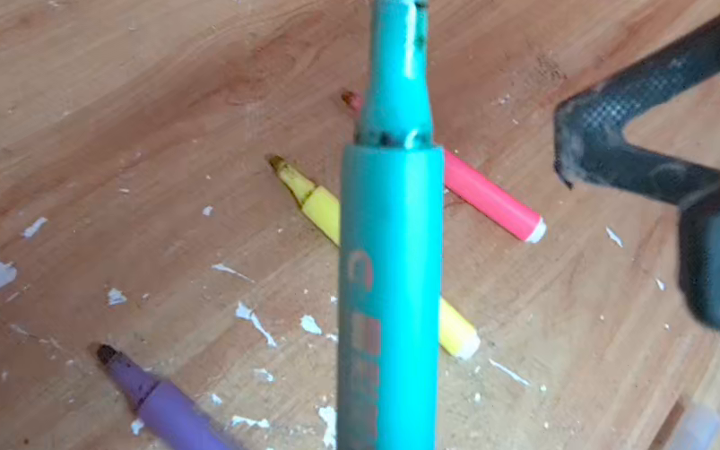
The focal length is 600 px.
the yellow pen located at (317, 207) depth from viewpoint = 11.0 inches.
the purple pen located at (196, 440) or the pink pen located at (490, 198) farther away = The pink pen.
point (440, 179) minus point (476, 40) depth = -11.0 inches.
